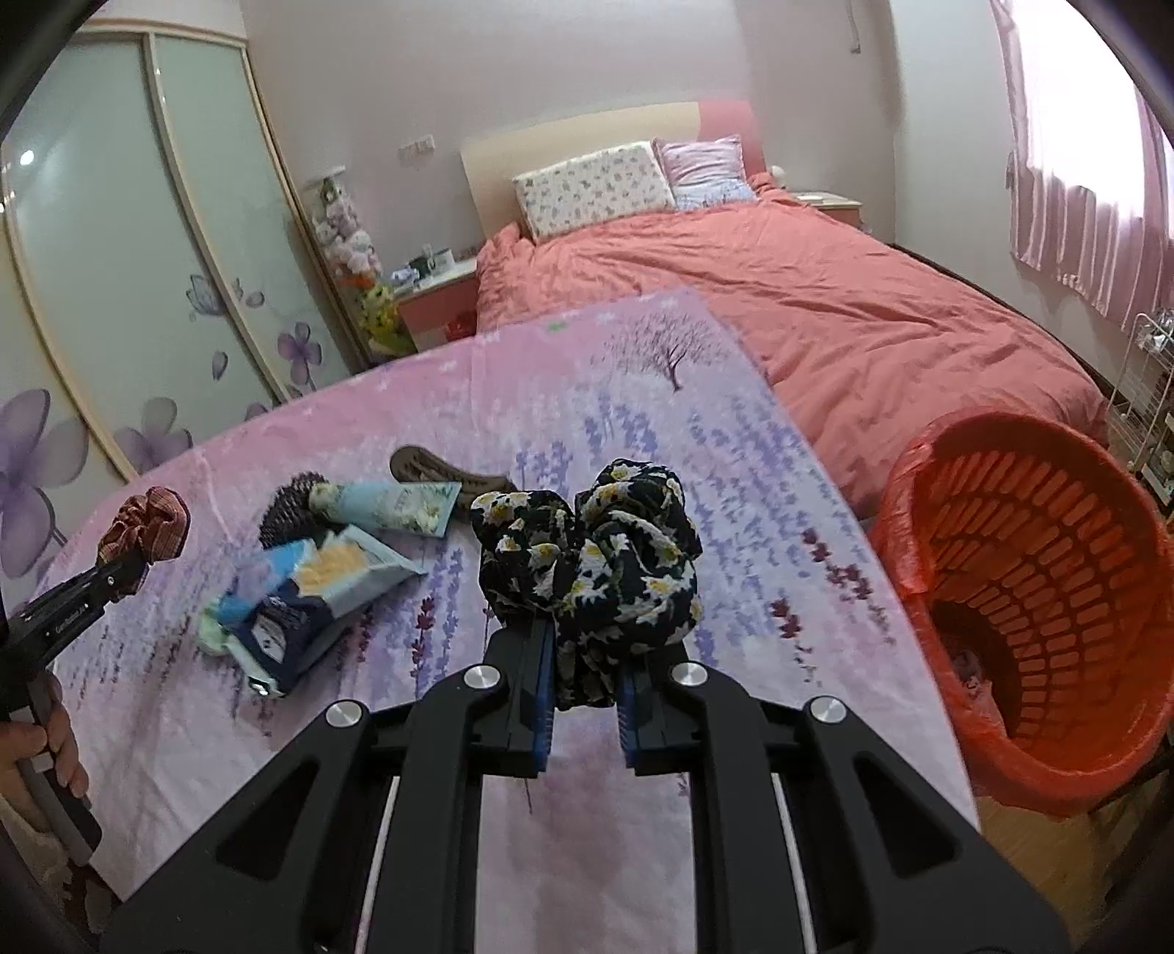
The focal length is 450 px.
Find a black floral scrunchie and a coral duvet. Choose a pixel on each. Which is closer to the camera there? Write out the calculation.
Black floral scrunchie: pixel (610, 558), depth ≈ 9.8 cm
Coral duvet: pixel (806, 316), depth ≈ 87.1 cm
Depths: 9.8 < 87.1
Closer: black floral scrunchie
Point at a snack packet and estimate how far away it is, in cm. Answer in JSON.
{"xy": [345, 580], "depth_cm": 20.4}
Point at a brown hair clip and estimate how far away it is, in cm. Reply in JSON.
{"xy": [441, 471], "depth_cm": 28.1}
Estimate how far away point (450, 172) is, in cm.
173.1
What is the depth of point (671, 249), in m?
1.370
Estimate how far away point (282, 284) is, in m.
1.525
